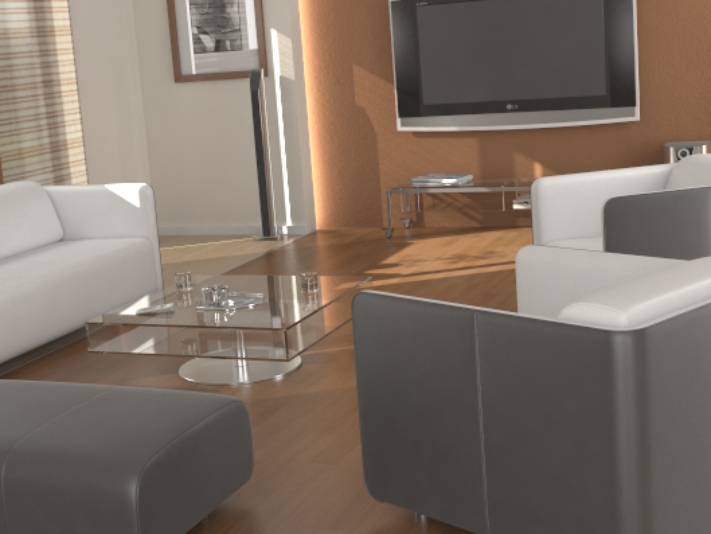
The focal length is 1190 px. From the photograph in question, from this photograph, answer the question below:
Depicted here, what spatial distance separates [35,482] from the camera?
123 inches

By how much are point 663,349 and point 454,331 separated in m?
0.54

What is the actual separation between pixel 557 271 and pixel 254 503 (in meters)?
1.16

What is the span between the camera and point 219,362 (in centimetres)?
513

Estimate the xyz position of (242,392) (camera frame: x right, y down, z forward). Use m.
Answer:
(-0.45, 0.49, 4.72)

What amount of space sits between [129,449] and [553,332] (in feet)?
3.76

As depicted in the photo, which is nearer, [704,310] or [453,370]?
[704,310]

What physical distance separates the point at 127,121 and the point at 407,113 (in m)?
2.01

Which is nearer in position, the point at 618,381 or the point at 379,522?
the point at 618,381

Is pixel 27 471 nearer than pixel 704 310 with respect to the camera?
No

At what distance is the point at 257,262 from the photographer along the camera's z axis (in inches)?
291

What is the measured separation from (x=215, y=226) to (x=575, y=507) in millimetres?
5920

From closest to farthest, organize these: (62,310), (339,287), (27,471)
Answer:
(27,471) → (339,287) → (62,310)

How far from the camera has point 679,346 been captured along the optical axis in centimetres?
283

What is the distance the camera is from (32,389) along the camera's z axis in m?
3.70

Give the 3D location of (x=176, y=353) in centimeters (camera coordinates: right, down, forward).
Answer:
(-70, 34, 467)

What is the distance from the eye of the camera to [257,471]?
12.6 ft

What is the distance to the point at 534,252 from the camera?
3.76 metres

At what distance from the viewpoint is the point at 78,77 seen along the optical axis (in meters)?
7.84

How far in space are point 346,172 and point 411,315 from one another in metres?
5.26

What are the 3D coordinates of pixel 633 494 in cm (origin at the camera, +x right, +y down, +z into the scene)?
(64, 52, 279)

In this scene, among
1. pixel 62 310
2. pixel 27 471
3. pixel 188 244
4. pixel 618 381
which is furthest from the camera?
pixel 188 244

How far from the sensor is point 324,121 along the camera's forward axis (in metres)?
8.36
